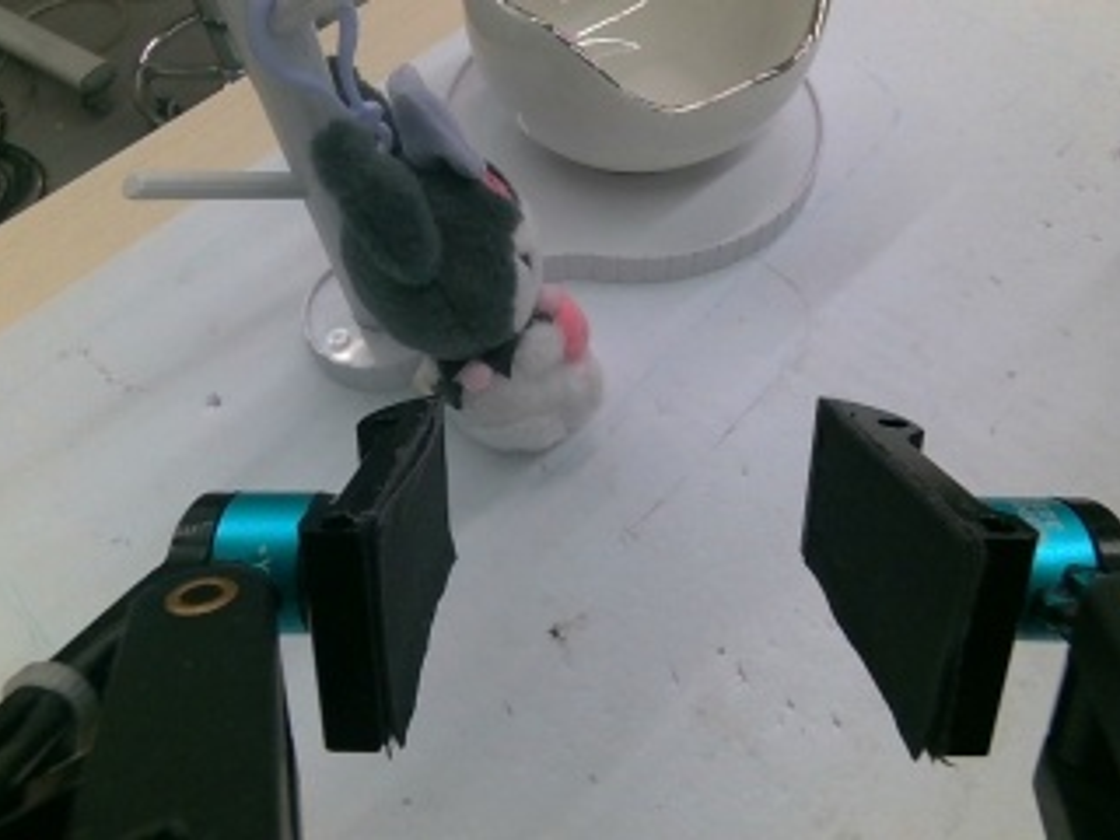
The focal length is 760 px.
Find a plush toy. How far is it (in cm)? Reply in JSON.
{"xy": [439, 253], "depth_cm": 19.3}
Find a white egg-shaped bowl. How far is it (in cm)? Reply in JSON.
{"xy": [687, 82], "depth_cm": 31.2}
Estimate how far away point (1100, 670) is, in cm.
6.2
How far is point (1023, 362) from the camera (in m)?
0.285
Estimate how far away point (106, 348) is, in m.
0.297
